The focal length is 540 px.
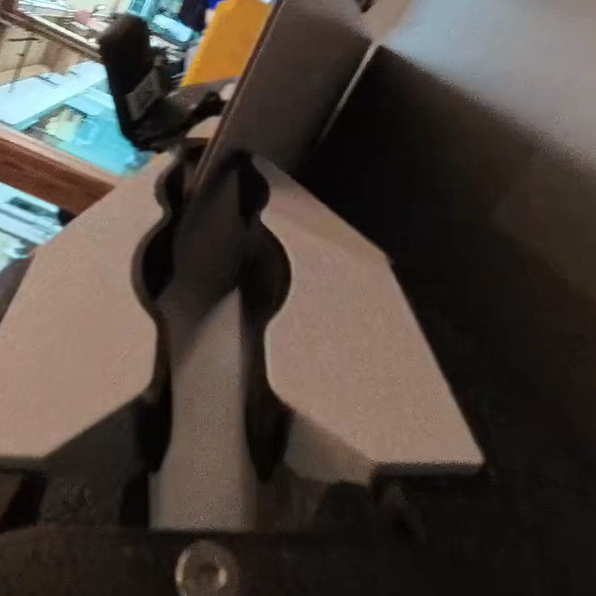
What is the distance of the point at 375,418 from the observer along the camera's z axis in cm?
7.4

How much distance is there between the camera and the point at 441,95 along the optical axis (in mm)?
260

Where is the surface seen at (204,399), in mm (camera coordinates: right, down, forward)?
(-74, 72, 419)

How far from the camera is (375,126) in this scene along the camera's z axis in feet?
1.04

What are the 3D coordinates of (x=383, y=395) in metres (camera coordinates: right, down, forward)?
(0.010, 0.012, 0.077)

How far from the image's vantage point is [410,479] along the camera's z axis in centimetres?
7.0

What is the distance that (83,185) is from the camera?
1.99 meters

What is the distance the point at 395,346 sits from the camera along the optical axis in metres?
0.08

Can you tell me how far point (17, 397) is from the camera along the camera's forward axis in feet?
0.23

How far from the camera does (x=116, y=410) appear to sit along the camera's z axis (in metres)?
0.07

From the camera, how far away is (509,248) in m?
0.19
